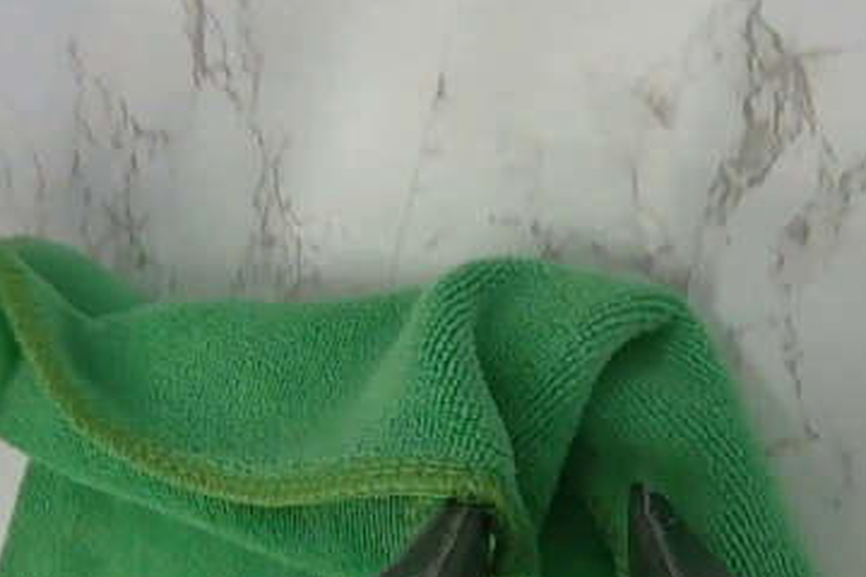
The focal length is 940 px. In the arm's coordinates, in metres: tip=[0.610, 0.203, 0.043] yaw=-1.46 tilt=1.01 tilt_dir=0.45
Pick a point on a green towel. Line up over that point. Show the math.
Green towel: pixel (239, 453)
Going straight down, the gripper lands at: (594, 507)
Offset right in the picture ≈ -0.064 m
Offset up in the picture ≈ 0.009 m
Picture right, in the arm's axes = (cos(yaw), sin(yaw)) = (cos(-1.46), sin(-1.46)) = (0.111, -0.994)
Picture up, in the arm's axes = (-sin(yaw), cos(yaw)) = (0.994, 0.111)
Move = offset right × picture right + offset up × picture up = -0.064 × (0.111, -0.994) + 0.009 × (0.994, 0.111) = (0.002, 0.065) m
Target = tip + move = (0.610, 0.203) + (0.002, 0.065) = (0.612, 0.268) m
Length of the move = √(0.002² + 0.065²) = 0.065 m
Lined up before the move (within 0.02 m)? 0.065 ≥ 0.02, so no
